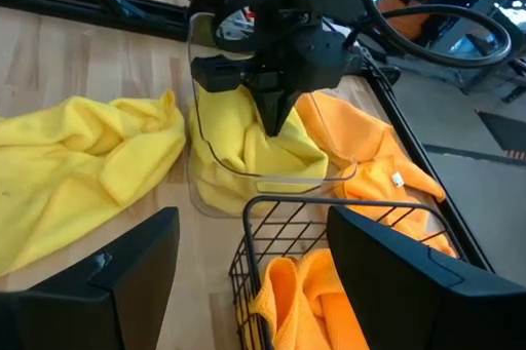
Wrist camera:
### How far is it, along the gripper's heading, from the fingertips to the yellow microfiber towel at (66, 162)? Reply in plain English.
Estimated 22.2 centimeters.

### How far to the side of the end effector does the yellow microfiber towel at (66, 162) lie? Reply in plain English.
17.6 centimeters left, roughly.

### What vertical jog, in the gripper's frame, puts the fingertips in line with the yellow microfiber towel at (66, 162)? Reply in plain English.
You'd move 6.0 centimeters down.

